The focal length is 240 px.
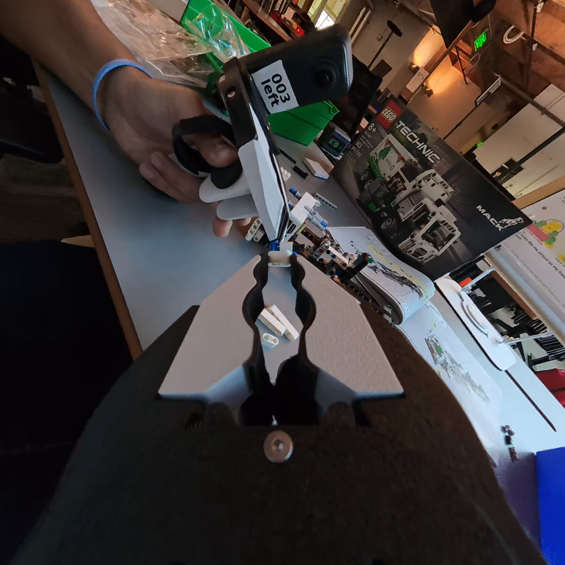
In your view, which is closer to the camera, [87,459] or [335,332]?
[87,459]

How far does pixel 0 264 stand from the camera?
0.257 metres

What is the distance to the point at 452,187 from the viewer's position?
42.5 cm

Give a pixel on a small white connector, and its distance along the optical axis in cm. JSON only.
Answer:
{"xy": [279, 257], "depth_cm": 14.7}

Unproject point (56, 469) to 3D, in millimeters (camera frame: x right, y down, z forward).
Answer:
(-191, 158, 200)

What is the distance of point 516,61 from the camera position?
4.747m

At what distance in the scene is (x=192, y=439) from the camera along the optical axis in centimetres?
5.1

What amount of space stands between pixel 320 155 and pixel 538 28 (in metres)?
7.038

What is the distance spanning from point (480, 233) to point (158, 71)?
0.567 m

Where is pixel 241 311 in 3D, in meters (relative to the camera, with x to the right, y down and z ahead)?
(-0.016, 0.011, 0.091)

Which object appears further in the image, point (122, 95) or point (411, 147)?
point (411, 147)

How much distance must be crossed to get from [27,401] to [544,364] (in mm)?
5109

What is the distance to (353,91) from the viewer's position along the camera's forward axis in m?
1.407

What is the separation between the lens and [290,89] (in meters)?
0.212

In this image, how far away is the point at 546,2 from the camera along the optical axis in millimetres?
3871

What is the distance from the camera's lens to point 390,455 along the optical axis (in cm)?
4.8

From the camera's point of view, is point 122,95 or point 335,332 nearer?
point 335,332

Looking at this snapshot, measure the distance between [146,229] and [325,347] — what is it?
0.641 ft
